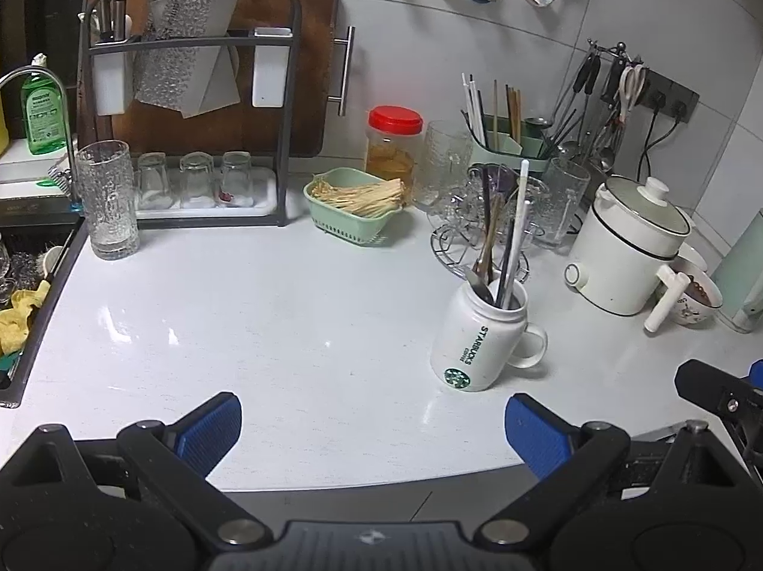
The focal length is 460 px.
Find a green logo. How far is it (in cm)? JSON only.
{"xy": [457, 379], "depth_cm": 51.0}
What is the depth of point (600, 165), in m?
0.814
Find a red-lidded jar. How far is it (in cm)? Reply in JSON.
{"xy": [393, 133], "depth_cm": 70.8}
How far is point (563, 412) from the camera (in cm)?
51.8
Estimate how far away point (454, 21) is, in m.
0.671
